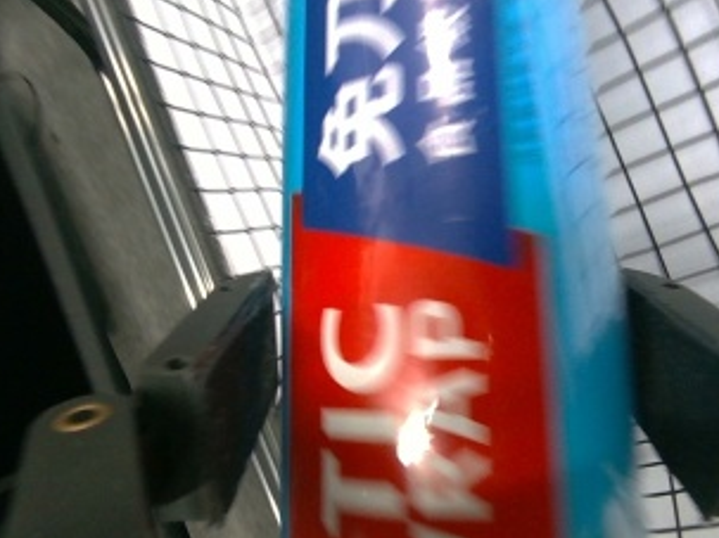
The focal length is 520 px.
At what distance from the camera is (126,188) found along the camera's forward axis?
107.7cm

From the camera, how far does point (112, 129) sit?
1.076 metres

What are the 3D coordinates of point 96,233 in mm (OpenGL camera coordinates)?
(-561, 76, -1133)

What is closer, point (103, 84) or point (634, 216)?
point (634, 216)

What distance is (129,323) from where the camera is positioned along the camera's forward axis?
3.674ft

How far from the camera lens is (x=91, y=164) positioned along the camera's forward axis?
43.98 inches

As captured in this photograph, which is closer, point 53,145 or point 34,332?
point 34,332

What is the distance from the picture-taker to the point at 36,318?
39.80 inches

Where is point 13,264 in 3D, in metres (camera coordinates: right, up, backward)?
(-0.665, 0.009, -1.026)

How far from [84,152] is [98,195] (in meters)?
0.096

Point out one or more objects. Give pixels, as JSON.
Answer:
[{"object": "box", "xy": [421, 169]}]

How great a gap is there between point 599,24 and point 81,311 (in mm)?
1156

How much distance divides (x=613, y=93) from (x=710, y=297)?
7.1 centimetres

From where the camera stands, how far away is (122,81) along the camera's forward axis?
3.434ft

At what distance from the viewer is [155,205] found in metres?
1.046

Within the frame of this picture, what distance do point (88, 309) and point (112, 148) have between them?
344 mm

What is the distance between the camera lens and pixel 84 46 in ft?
3.538
